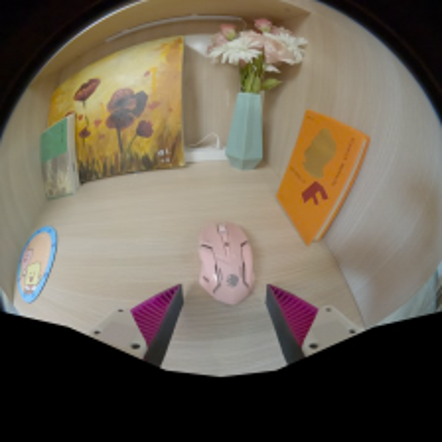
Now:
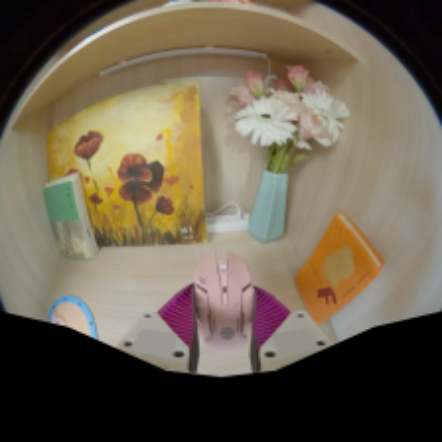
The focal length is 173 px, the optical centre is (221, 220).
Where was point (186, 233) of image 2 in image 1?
[162, 156]
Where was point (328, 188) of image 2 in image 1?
[300, 101]
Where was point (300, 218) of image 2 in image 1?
[280, 141]
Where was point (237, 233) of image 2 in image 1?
[216, 162]
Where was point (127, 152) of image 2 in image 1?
[118, 88]
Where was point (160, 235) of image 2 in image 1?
[138, 160]
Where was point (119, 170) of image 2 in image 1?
[109, 103]
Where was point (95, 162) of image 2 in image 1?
[90, 101]
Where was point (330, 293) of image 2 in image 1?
[317, 188]
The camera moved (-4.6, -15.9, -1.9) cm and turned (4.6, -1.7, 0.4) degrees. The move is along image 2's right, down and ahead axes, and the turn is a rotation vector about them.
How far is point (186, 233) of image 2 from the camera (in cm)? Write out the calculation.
Same point in image 1: (162, 156)
Lens distortion: too large to triangulate
Estimated depth ≈ 43.0 cm
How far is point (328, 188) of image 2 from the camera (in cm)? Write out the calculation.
Same point in image 1: (300, 101)
Lens distortion: too large to triangulate
Estimated depth ≈ 29.0 cm
